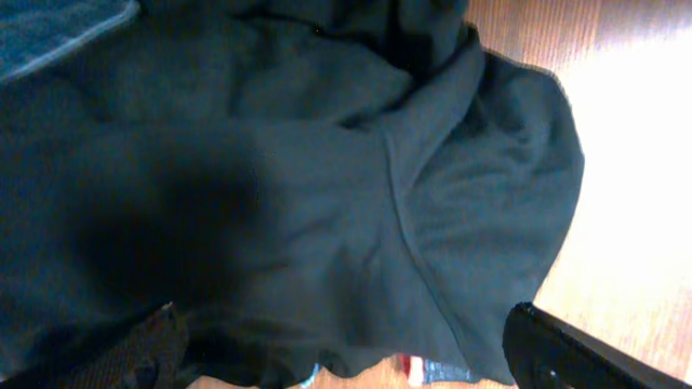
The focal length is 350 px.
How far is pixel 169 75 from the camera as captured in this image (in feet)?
0.54

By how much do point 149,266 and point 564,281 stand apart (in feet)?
0.88

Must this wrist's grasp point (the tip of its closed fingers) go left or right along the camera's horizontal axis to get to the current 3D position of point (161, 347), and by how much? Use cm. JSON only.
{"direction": "left", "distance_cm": 4.5}

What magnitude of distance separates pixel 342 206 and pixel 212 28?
11.9 centimetres

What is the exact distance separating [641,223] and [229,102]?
27.3 cm

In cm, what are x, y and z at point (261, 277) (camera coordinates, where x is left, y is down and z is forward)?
(4.0, 4.1, 17.2)

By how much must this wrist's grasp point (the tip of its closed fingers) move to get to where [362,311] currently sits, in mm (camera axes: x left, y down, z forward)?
(-11, 30, 97)

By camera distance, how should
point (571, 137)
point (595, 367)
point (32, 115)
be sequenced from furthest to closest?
point (571, 137)
point (32, 115)
point (595, 367)

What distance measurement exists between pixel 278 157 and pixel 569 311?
238 mm

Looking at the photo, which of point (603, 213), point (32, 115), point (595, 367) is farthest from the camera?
point (603, 213)

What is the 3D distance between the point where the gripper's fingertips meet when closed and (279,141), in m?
0.09

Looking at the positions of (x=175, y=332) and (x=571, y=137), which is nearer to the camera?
(x=175, y=332)

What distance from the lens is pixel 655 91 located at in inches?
8.83

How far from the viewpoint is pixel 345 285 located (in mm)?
186

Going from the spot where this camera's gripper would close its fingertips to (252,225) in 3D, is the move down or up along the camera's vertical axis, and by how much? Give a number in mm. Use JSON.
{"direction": "up", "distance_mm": 20}

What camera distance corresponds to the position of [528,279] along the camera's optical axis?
0.692ft

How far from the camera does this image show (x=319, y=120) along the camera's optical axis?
0.564 feet

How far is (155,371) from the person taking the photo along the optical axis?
8.4cm

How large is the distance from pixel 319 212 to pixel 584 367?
0.399 ft

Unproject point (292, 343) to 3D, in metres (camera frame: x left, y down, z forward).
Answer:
(0.028, 0.082, 0.191)

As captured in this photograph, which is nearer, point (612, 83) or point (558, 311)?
point (612, 83)

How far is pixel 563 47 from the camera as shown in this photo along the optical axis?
9.24 inches

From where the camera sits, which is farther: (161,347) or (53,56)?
(53,56)

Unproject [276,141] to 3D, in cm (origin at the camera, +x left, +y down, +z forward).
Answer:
(3.0, -2.3, 15.8)

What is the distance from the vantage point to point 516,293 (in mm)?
207

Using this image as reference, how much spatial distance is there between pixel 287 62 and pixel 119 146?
3.65 inches

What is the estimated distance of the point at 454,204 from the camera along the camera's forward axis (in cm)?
19.3
